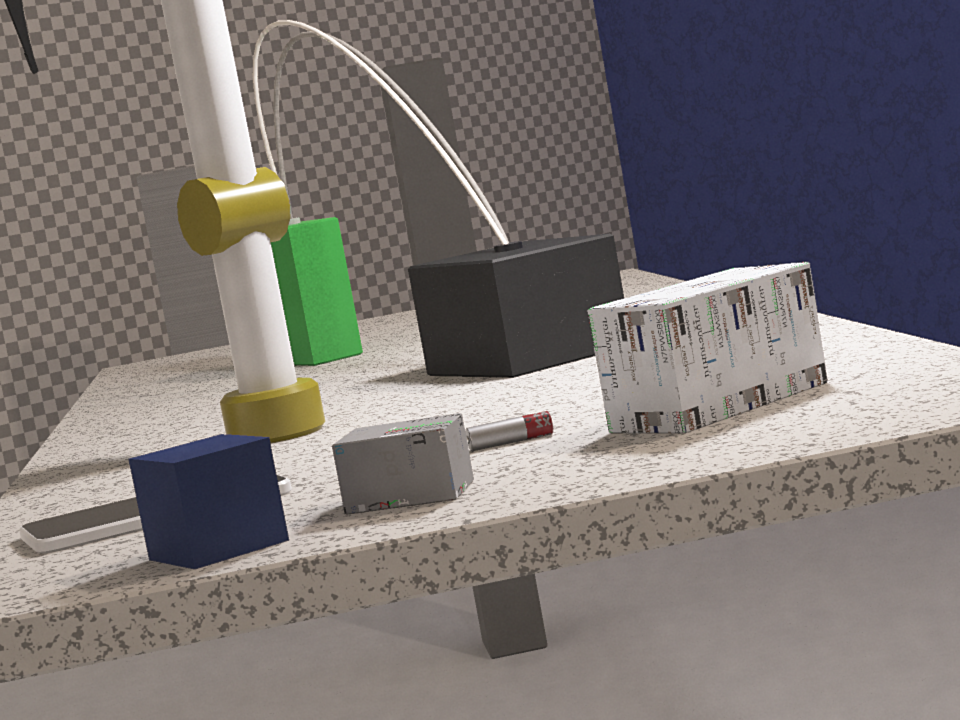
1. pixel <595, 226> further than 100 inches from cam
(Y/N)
Y
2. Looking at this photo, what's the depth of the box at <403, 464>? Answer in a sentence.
The box at <403, 464> has a depth from the camera of 37.5 inches.
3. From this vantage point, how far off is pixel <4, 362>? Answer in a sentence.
Relative to the camera, pixel <4, 362> sits at a depth of 180.3 inches.
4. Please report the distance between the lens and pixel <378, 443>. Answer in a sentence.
Seen from the camera, pixel <378, 443> lies at a depth of 37.5 inches.
